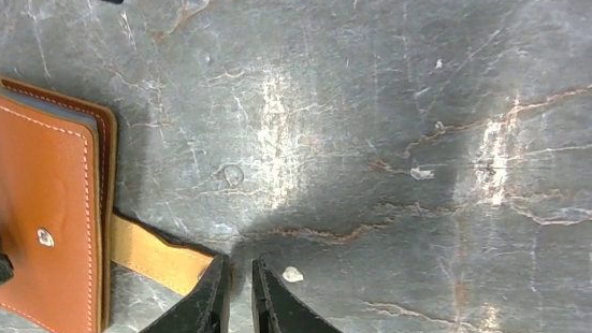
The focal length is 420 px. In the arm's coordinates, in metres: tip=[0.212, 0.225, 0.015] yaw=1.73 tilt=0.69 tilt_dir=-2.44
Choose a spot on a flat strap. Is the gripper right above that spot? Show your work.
Flat strap: at (157, 254)
Where the gripper would land: (247, 260)
Error right in the image ≈ -0.037 m
Error up in the image ≈ -0.002 m
Image right, in the arm's axes = (cos(yaw), sin(yaw)) = (cos(1.73), sin(1.73)) = (-0.159, 0.987)
Image up, in the arm's axes = (-sin(yaw), cos(yaw)) = (-0.987, -0.159)
Move = error right · image right + error up · image up = -0.037 · (-0.159, 0.987) + (-0.002) · (-0.987, -0.159) = (0.008, -0.036) m
New position = tip + move = (0.212, 0.225) + (0.008, -0.036) = (0.220, 0.189) m
Distance to move = √(0.008² + (-0.036)²) = 0.037 m
Lined up (within 0.02 m)? 0.037 ≥ 0.02, so no
